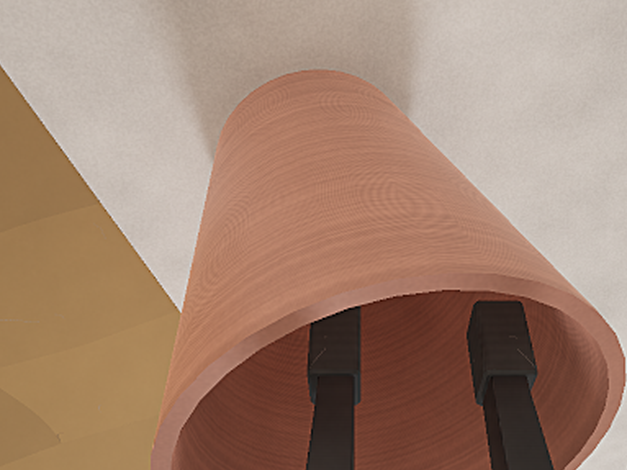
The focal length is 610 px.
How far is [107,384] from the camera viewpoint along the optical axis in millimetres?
220

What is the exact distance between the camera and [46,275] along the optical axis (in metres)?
0.19

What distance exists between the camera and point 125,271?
191 mm

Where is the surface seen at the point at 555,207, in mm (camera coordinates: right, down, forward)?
(83, -10, 202)

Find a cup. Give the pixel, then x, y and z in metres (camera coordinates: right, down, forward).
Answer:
(326, 246), at (0.002, 0.002, 0.087)

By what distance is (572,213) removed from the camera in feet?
0.67

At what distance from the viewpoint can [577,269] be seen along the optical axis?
222 mm

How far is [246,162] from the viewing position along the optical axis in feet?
0.41

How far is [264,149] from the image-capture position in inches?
4.91

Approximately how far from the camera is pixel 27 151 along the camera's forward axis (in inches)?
6.39
